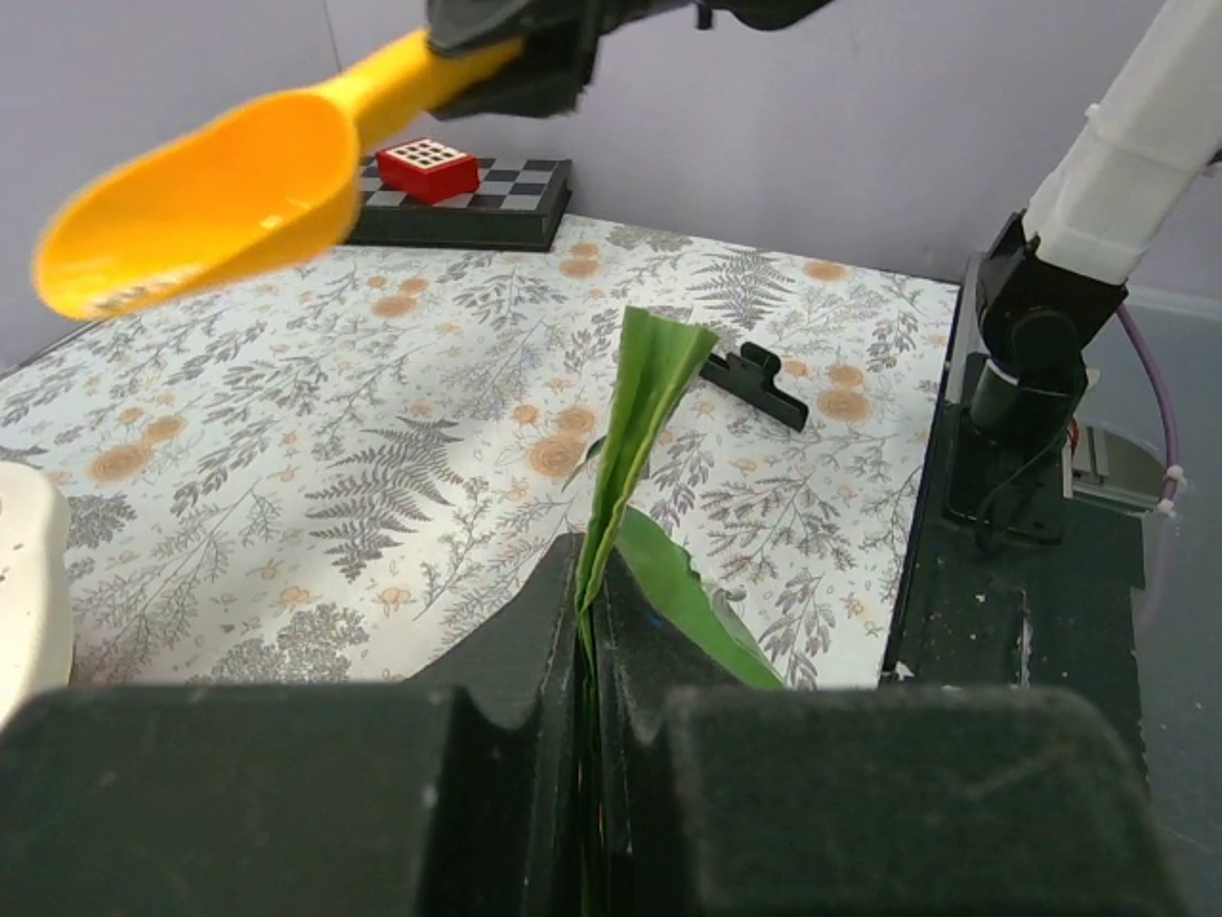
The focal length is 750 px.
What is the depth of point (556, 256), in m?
0.758
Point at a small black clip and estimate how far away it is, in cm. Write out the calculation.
Location: (749, 377)
Endpoints: (749, 404), (776, 356)
Apparent size = √((776 − 749)² + (404 − 356)²) = 55 px
Physical size ≈ 4.1 cm
Distance = focal length × physical size ÷ apparent size = 750 × 4.1 ÷ 55 = 55.9 cm
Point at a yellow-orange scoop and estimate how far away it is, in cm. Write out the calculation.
Location: (249, 195)
Endpoints: (251, 104), (315, 253)
Apparent size = √((315 − 251)² + (253 − 104)²) = 162 px
Physical size ≈ 6.1 cm
Distance = focal length × physical size ÷ apparent size = 750 × 6.1 ÷ 162 = 28.2 cm
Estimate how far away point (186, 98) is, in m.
0.739
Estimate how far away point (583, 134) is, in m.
0.828
